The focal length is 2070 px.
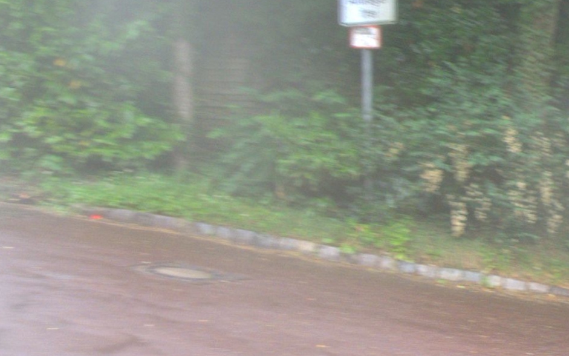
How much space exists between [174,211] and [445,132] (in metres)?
2.48

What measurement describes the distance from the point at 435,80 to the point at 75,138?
11.1 feet

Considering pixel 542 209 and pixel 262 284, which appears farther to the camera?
pixel 542 209

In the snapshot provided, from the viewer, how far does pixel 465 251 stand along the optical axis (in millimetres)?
18021

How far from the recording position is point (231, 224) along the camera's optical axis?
1806cm

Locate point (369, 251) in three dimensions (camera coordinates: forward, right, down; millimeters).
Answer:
(17803, 731, 629)

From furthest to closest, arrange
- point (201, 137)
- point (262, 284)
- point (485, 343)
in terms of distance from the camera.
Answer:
point (201, 137)
point (262, 284)
point (485, 343)

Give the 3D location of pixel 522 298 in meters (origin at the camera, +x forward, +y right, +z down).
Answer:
(17.41, 2.00, 1.01)

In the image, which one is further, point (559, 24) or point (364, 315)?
point (559, 24)

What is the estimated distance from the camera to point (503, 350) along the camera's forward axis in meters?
14.8

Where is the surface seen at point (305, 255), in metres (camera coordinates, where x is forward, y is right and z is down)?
(17.85, 0.18, 0.66)

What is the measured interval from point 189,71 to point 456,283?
11.9 feet

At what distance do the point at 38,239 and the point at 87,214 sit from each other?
4.55 ft

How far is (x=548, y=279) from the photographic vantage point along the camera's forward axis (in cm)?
1806

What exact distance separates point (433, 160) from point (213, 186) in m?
1.99

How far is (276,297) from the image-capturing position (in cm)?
1540

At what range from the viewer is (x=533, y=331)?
16.0 m

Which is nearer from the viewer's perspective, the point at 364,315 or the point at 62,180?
the point at 364,315

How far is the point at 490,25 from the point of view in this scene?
1890 cm

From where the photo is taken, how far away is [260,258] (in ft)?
56.6

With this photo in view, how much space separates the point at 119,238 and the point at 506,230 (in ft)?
11.5

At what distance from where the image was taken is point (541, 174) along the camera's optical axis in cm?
1817

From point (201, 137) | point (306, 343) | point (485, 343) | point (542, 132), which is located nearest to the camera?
point (306, 343)
